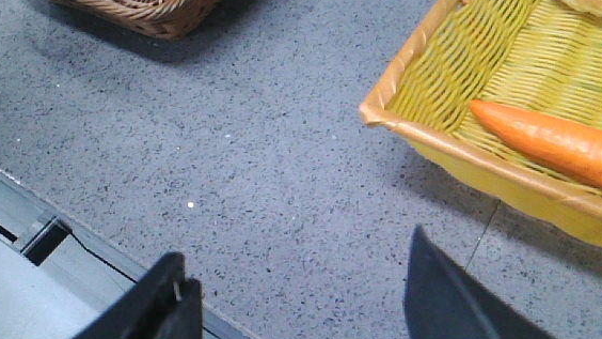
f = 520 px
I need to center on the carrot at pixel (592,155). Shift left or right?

Right

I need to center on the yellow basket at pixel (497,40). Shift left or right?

Right

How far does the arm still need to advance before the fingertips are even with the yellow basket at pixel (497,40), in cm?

About 30.2 cm

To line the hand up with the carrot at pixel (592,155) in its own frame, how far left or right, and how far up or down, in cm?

Right by 16.7 cm / down by 4.1 cm

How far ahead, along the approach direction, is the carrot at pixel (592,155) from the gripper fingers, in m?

About 0.180 m

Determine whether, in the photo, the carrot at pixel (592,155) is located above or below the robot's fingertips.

Above

